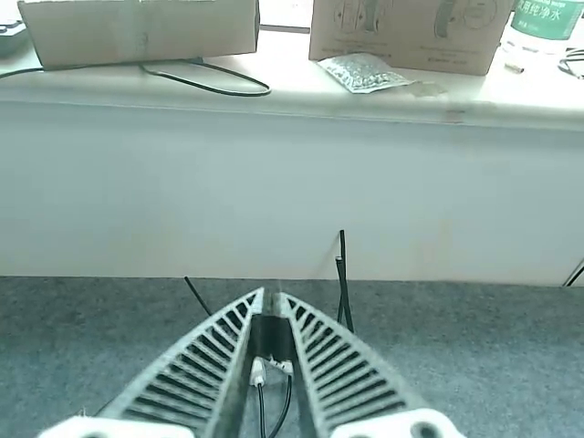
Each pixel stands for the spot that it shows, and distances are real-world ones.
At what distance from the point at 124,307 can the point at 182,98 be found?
0.262m

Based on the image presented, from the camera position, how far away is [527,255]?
0.543 meters

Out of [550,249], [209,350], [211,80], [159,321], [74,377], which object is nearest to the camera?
[209,350]

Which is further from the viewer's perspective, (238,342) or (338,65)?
(338,65)

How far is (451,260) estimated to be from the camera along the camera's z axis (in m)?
0.543

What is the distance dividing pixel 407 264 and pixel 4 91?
470mm

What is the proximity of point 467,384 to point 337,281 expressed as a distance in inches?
7.52

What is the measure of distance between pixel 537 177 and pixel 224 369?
46.7 cm

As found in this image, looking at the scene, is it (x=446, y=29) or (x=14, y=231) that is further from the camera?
(x=14, y=231)

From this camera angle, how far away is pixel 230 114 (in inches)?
15.61

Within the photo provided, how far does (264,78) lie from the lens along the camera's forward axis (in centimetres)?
36.4

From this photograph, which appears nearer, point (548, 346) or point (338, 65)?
point (338, 65)

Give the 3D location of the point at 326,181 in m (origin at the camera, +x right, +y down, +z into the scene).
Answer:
(0.028, -0.043, 0.455)

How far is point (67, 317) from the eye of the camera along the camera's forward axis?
468 mm

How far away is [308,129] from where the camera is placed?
411mm

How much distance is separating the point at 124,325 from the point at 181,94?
26.8 centimetres

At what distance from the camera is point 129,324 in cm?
46.7

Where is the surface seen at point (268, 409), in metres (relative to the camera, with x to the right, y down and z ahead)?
(-0.031, 0.185, 0.403)

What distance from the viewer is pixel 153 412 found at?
0.270 feet

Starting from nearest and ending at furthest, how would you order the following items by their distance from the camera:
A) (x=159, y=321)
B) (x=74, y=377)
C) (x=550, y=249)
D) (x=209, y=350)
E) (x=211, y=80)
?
(x=209, y=350)
(x=211, y=80)
(x=74, y=377)
(x=159, y=321)
(x=550, y=249)

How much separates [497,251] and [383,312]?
173 mm

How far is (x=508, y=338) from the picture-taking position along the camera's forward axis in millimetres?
488

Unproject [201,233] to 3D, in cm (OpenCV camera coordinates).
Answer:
(-11.9, 1.6, 49.3)
